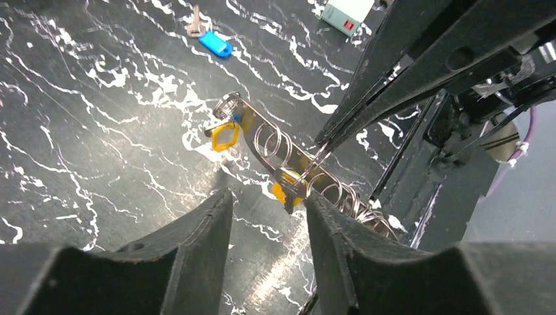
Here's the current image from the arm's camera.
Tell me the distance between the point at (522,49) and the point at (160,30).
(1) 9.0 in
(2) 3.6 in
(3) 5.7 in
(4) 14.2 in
4
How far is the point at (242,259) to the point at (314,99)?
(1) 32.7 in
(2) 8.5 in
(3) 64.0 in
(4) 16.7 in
2
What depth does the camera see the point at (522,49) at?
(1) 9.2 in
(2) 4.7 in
2
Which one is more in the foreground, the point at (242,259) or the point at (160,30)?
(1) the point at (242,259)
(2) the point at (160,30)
1
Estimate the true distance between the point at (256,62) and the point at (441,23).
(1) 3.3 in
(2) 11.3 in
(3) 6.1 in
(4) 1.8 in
2
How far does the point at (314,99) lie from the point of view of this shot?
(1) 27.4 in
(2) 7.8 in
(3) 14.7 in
3
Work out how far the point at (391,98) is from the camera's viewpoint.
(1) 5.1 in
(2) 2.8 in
1
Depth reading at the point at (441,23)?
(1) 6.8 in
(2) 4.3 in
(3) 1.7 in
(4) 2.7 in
2
